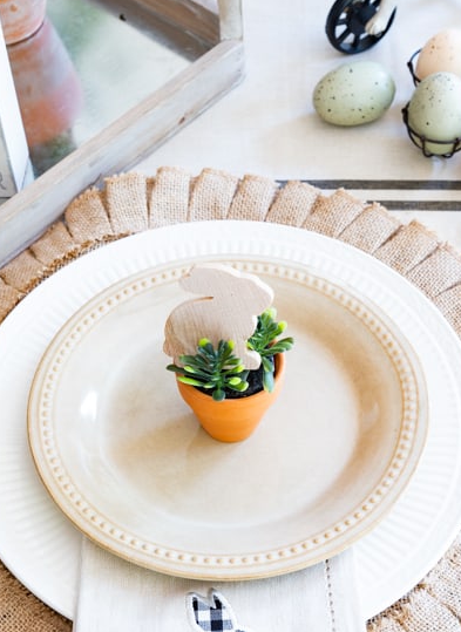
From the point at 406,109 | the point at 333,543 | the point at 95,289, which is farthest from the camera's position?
the point at 406,109

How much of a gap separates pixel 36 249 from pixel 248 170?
246mm

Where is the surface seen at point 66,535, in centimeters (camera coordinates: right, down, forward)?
(-12, 16, 78)

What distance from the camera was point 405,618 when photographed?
0.76 meters

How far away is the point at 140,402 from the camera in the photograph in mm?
836

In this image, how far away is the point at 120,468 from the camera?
80 cm

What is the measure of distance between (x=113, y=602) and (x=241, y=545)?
3.7 inches

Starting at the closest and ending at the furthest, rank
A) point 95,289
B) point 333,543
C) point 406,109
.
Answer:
point 333,543 → point 95,289 → point 406,109

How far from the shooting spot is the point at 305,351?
86 cm

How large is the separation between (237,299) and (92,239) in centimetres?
31

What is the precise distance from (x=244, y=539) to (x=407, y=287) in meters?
0.28

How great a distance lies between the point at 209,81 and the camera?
1155 millimetres

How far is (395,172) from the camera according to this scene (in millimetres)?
1112

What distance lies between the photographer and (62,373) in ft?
2.72

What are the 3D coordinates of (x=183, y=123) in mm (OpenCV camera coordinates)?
(-51, -208, 1157)

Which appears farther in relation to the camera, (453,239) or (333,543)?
(453,239)

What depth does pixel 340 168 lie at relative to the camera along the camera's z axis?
3.67ft

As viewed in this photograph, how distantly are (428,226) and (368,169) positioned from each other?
10 centimetres

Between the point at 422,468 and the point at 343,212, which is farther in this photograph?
the point at 343,212

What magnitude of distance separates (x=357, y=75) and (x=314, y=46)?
0.14m

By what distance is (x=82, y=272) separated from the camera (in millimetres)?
937

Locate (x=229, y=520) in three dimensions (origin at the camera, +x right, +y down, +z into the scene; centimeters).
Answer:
(0, 14, 77)

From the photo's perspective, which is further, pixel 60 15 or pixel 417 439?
pixel 60 15
